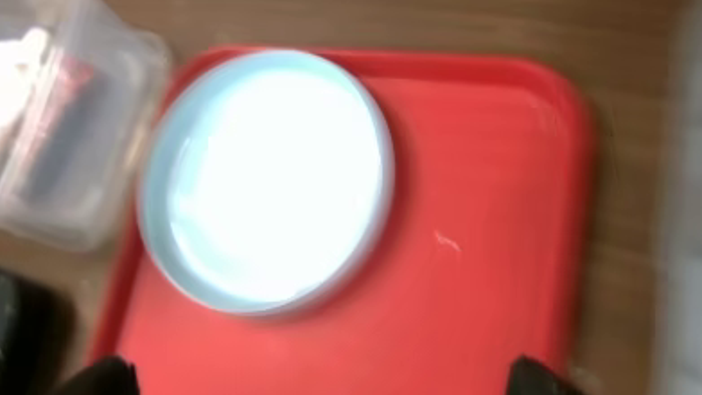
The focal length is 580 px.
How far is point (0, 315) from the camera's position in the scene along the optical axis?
457 millimetres

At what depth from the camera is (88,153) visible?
0.468m

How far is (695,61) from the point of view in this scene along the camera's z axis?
0.347m

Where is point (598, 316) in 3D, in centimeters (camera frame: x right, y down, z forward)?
(13.5, 6.5, 33.0)

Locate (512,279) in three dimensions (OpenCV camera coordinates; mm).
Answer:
(93, 47, 347)

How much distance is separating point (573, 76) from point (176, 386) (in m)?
0.331

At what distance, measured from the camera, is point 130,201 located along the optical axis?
44.7cm

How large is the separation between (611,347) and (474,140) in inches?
5.54

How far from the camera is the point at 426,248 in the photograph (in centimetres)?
36.7

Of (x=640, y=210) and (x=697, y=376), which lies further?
(x=640, y=210)

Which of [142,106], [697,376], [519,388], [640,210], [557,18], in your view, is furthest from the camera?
[142,106]

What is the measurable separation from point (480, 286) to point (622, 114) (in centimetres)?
13.3

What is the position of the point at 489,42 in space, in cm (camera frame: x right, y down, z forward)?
(9.2, -10.4, 39.2)

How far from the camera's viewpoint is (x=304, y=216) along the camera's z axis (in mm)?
396

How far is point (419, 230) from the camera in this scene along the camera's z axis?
0.371 meters

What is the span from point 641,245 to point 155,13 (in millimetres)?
415

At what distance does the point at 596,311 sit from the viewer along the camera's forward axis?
33.1 cm

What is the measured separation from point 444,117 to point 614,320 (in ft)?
0.511

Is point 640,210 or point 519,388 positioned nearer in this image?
point 519,388

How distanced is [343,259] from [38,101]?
22.5 centimetres

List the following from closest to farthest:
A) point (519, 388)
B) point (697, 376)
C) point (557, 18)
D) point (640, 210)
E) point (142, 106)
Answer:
1. point (519, 388)
2. point (697, 376)
3. point (640, 210)
4. point (557, 18)
5. point (142, 106)

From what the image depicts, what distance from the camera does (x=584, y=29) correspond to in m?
0.374

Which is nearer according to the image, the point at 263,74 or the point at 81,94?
the point at 263,74
